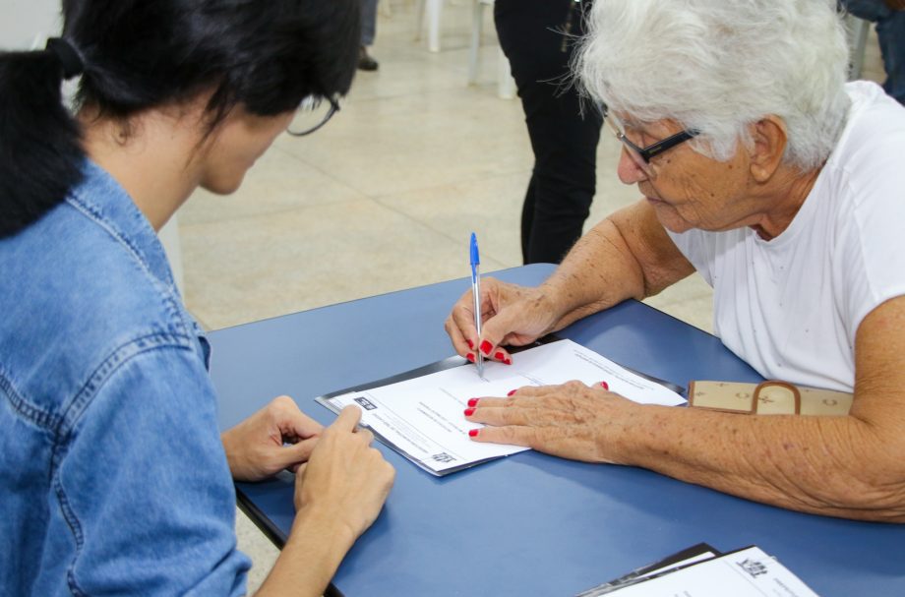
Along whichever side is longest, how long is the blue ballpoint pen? 0.14m.
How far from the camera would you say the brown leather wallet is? 1.45m.
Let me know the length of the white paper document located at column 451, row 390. 0.33m.
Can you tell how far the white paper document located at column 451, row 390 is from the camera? 1.51m.
